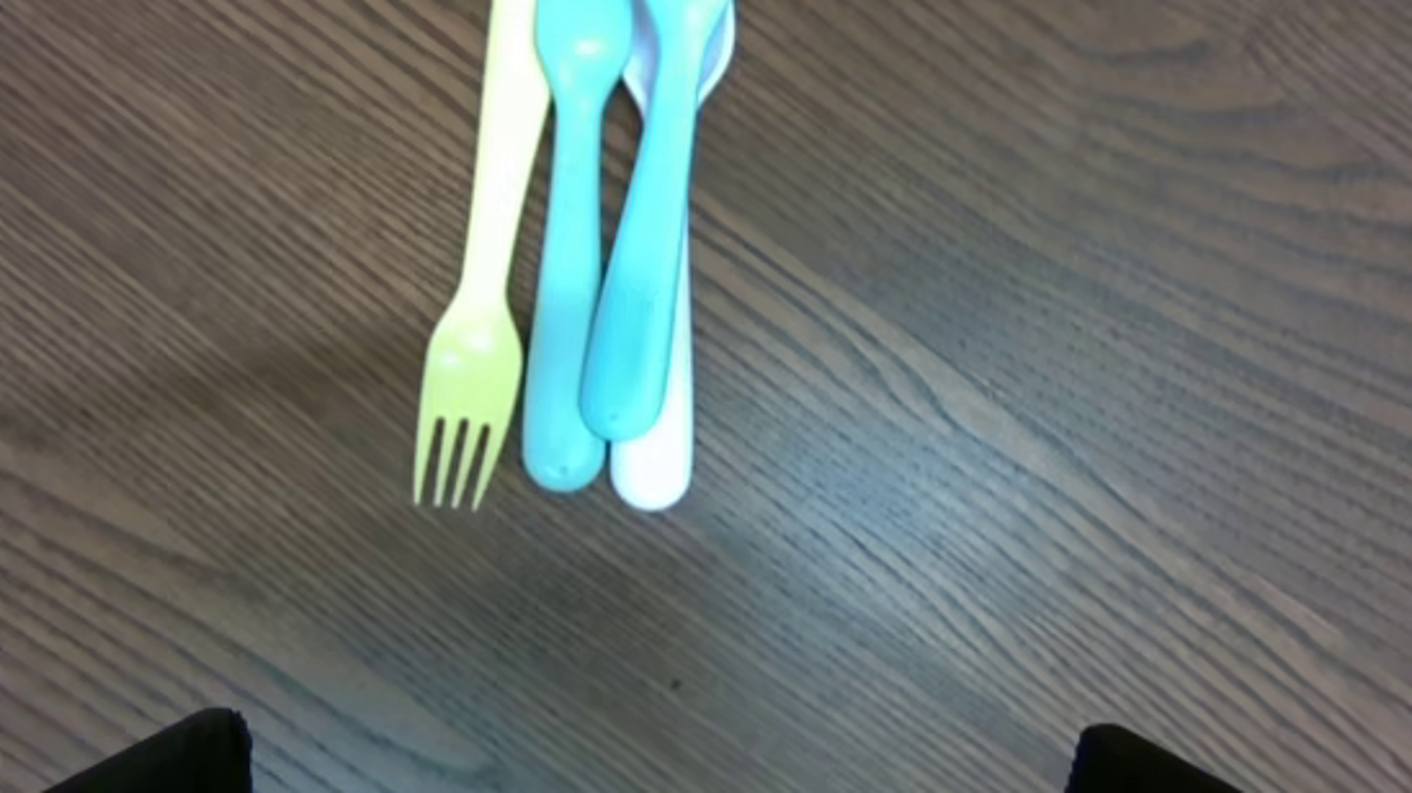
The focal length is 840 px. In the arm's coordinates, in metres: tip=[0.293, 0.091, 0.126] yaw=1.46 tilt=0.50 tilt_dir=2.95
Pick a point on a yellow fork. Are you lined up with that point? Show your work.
Yellow fork: pixel (475, 356)
Spot straight below the gripper: (639, 602)
Error right in the image ≈ -0.045 m
Error up in the image ≈ 0.066 m
Image right, in the arm's axes = (cos(yaw), sin(yaw)) = (cos(1.46), sin(1.46)) = (0.111, 0.994)
Image up, in the arm's axes = (-sin(yaw), cos(yaw)) = (-0.994, 0.111)
Move = error right × image right + error up × image up = -0.045 × (0.111, 0.994) + 0.066 × (-0.994, 0.111) = (-0.071, -0.037) m
Target = tip + move = (0.293, 0.091) + (-0.071, -0.037) = (0.222, 0.054) m
Distance to move = √((-0.071)² + (-0.037)²) = 0.080 m
Lined up (within 0.02 m)? 0.080 ≥ 0.02, so no
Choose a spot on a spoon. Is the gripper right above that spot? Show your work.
Spoon: pixel (653, 457)
Spot straight below the gripper: (639, 602)
Error right in the image ≈ 0.004 m
Error up in the image ≈ 0.040 m
Image right, in the arm's axes = (cos(yaw), sin(yaw)) = (cos(1.46), sin(1.46)) = (0.111, 0.994)
Image up, in the arm's axes = (-sin(yaw), cos(yaw)) = (-0.994, 0.111)
Move = error right × image right + error up × image up = 0.004 × (0.111, 0.994) + 0.040 × (-0.994, 0.111) = (-0.039, 0.008) m
Target = tip + move = (0.293, 0.091) + (-0.039, 0.008) = (0.254, 0.099) m
Distance to move = √((-0.039)² + 0.008²) = 0.040 m
Lined up (within 0.02 m)? 0.040 ≥ 0.02, so no
